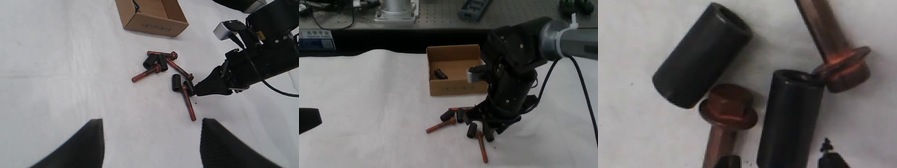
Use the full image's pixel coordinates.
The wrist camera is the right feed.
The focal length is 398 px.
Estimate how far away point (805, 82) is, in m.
0.130
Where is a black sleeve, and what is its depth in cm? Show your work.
Position in the image: (789, 118)
Edges: (763, 119), (814, 129)
Size in the image = √((814 - 763)² + (129 - 119)²) = 52 px
True size ≈ 1.7 cm
Distance = focal length × true size / size in the image = 398 × 1.7 / 52 = 13.0 cm
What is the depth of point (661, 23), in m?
0.144
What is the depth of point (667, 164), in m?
0.155
